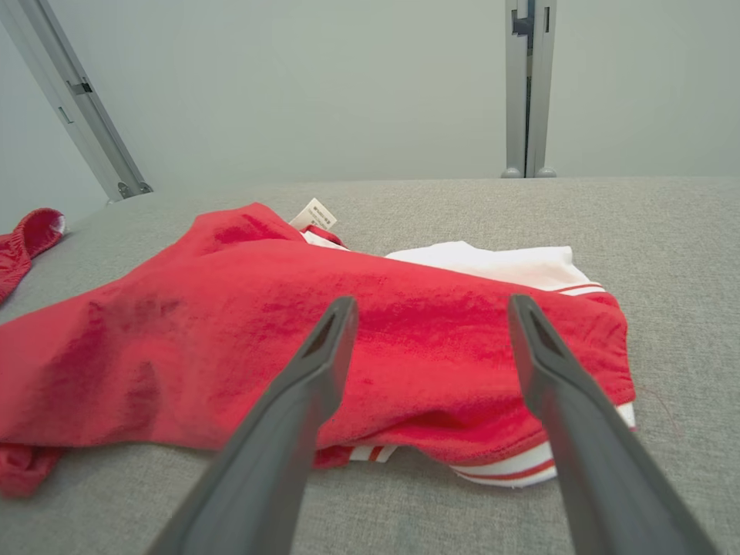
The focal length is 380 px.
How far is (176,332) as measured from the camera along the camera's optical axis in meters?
0.190

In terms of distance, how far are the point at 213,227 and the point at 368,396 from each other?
0.149 metres

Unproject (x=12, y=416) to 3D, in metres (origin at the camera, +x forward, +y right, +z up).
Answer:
(0.191, -0.166, -0.065)

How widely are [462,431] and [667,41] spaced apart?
0.700 metres

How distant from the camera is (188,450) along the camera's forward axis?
0.209 meters

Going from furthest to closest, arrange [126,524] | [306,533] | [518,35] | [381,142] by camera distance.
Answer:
[381,142]
[518,35]
[126,524]
[306,533]

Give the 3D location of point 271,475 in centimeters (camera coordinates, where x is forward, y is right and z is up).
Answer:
(6.5, -1.6, -3.3)

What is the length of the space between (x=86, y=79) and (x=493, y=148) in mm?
955

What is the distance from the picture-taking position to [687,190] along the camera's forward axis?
0.310m

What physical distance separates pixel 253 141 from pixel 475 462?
0.893 metres

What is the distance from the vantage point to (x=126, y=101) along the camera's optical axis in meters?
0.948

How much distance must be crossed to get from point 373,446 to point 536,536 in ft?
0.250

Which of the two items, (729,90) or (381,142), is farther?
(381,142)

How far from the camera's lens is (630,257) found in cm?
24.4

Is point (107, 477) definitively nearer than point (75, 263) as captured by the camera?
Yes

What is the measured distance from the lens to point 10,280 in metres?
0.412

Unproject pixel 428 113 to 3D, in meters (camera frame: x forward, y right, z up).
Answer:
(0.721, 0.112, 0.315)

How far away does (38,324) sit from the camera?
209mm

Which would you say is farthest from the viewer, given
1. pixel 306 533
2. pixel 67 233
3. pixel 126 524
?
pixel 67 233

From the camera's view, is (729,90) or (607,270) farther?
(729,90)

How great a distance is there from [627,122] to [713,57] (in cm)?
14.6

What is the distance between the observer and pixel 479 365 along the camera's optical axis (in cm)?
16.3

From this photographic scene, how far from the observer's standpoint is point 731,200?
28.2cm
